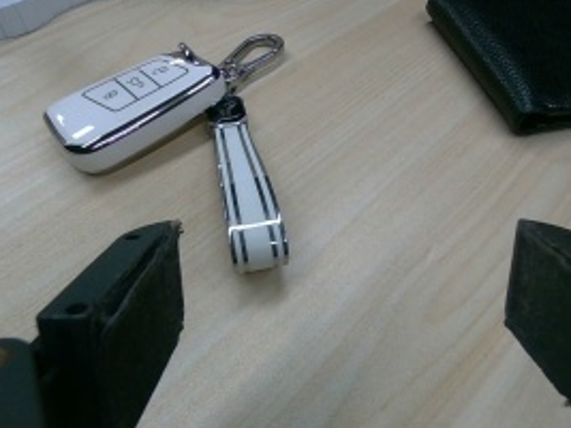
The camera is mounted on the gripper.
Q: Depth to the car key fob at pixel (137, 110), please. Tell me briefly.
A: Roughly 18.1 cm from the viewpoint.
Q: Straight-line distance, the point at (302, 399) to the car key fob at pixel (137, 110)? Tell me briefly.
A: It's about 12.1 cm.
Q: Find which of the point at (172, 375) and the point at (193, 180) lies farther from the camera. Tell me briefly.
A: The point at (193, 180) lies farther out.
